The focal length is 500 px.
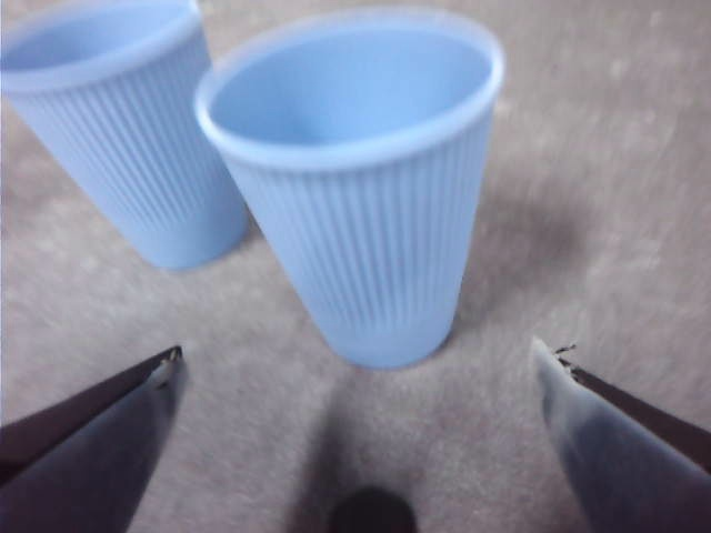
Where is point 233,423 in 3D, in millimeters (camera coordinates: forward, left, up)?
(187, 49, -59)

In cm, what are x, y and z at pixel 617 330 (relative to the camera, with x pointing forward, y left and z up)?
(19.1, -9.6, -2.5)

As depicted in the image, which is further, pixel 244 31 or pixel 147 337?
pixel 244 31

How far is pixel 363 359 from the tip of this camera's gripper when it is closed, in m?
0.057

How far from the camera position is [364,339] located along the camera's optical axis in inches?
6.87

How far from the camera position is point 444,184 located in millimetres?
123

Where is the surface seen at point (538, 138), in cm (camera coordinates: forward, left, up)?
(28.4, -9.8, 7.2)

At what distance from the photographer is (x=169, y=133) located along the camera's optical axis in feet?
0.639

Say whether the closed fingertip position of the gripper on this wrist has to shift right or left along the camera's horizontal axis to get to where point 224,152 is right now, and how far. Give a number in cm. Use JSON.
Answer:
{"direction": "left", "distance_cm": 3.3}

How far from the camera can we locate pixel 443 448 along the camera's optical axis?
0.169 m

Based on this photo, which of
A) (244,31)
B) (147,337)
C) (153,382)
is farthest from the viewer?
(244,31)

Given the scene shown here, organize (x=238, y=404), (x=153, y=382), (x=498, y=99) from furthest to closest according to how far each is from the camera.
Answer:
1. (x=498, y=99)
2. (x=238, y=404)
3. (x=153, y=382)

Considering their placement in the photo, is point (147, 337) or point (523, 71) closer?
point (147, 337)

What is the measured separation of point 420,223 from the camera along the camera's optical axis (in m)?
0.129

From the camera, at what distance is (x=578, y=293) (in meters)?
0.205

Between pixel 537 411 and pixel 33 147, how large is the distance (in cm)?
38.2

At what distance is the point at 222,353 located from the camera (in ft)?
0.691

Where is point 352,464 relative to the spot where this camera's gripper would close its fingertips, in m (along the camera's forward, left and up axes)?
(0.036, 0.004, -0.042)

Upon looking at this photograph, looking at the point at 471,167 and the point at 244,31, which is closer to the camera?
the point at 471,167

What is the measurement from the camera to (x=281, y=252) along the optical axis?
0.490ft

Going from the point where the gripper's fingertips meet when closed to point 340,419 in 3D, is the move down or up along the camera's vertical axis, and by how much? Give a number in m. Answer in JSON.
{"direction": "down", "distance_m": 0.030}

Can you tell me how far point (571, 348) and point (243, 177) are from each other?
0.136m

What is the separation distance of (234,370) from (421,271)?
99 mm

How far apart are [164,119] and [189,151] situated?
1.7cm

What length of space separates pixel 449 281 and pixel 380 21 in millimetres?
86

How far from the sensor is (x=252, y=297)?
231mm

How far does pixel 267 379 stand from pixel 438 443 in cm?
7.1
